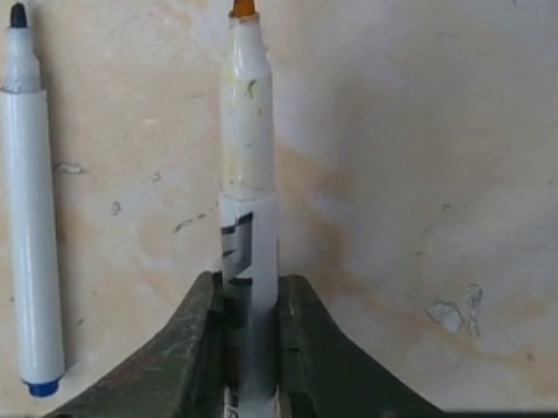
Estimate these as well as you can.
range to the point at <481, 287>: 14.6 centimeters
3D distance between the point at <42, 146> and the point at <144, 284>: 3.8 centimeters
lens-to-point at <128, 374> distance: 9.2 centimeters
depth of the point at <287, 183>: 14.4 centimeters
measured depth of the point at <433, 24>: 12.9 centimeters
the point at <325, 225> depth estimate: 14.6 centimeters
